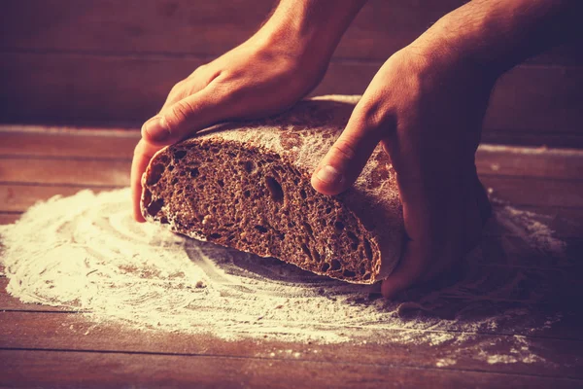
Weighing the loaf of bread seen at (279,194) against point (92,173) for camera distance, the nearer is the loaf of bread seen at (279,194).
Point (525,296) lies at roughly 588 mm from the camera.
Looking through the camera, point (11,160) is about 808 mm away.
